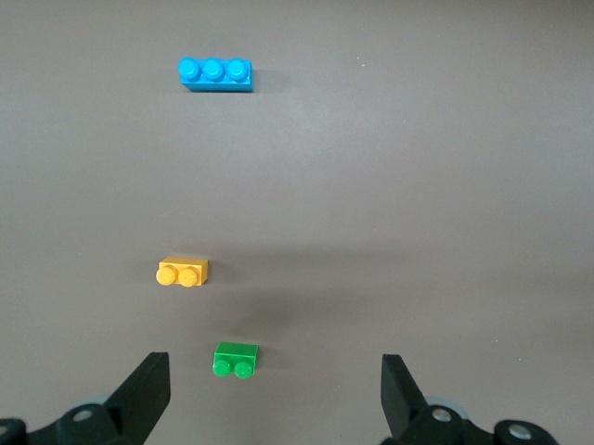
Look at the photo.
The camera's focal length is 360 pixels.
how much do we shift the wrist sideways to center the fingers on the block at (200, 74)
Roughly 0.122 m left for the block at (200, 74).
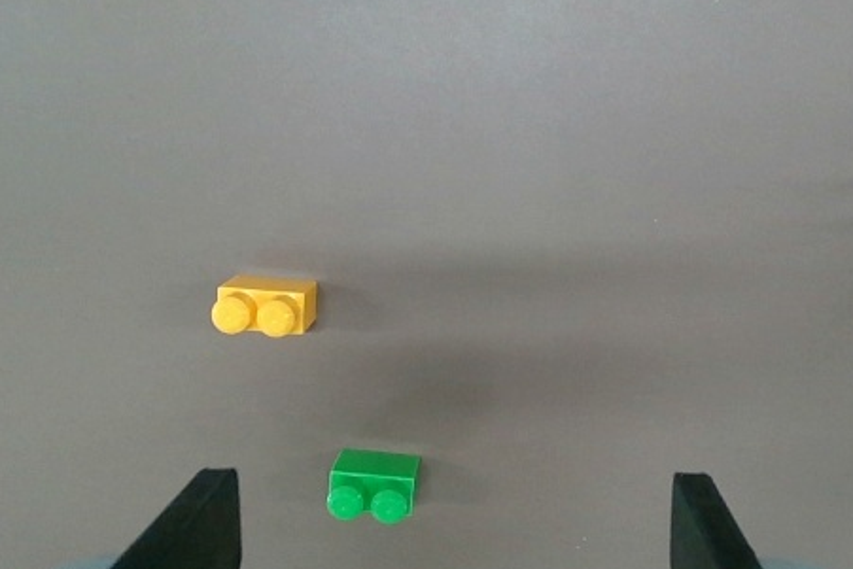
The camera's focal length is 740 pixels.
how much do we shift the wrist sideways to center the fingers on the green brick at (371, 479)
Roughly 0.090 m left for the green brick at (371, 479).
